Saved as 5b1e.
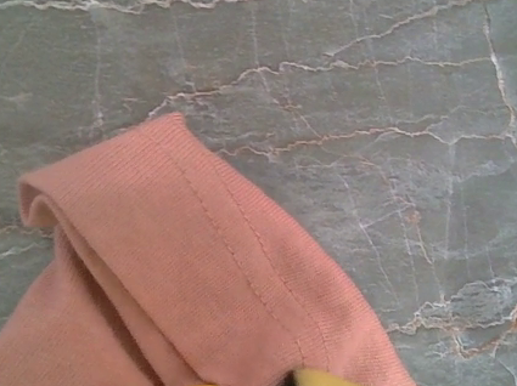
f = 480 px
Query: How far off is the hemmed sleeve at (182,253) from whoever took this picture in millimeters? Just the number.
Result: 92
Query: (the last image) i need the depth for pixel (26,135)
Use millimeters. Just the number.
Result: 93
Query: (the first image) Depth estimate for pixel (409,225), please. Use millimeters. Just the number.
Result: 114
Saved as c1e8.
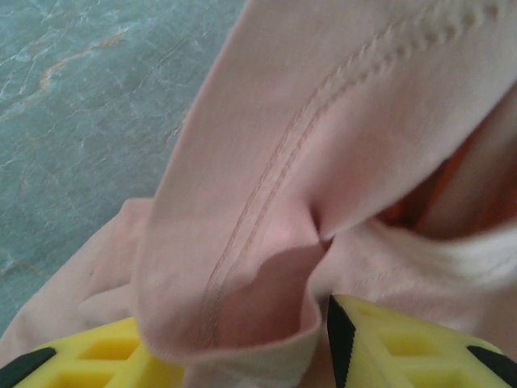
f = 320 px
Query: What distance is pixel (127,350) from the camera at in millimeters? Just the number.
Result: 66
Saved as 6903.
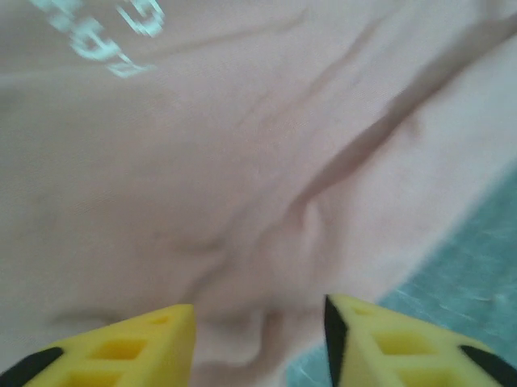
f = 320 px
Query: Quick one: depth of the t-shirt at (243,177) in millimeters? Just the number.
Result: 126
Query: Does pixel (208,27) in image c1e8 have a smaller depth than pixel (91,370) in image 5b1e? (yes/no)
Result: No.
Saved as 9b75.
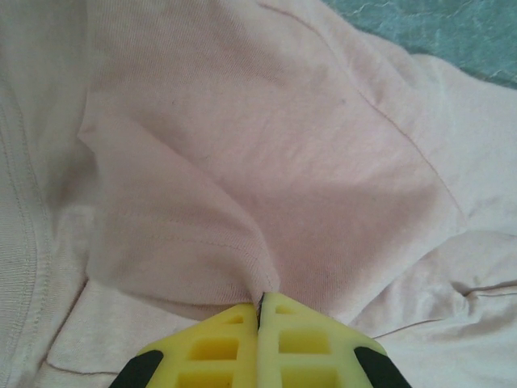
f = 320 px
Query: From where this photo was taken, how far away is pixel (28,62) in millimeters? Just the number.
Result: 129
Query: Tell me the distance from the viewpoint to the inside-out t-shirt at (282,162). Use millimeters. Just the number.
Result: 177
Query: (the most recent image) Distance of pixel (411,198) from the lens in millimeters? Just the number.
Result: 201
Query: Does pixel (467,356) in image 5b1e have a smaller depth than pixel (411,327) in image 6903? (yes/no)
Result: No.
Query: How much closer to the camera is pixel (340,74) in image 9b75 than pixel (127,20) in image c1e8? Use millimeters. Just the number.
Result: 107
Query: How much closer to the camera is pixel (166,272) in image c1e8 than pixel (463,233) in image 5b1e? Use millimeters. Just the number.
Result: 50
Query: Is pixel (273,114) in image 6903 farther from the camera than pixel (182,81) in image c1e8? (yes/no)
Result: No.
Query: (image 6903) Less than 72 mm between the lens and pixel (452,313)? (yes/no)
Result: No.
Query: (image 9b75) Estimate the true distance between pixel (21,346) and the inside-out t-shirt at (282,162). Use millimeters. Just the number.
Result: 150
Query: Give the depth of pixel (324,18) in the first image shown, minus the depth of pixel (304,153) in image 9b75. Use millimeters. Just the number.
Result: -67
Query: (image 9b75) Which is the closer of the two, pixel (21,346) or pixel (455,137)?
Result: pixel (21,346)
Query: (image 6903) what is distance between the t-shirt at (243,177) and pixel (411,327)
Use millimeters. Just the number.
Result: 78
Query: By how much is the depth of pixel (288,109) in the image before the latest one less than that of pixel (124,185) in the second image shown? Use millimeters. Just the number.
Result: 99
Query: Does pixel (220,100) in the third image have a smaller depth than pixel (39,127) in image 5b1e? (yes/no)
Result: No.
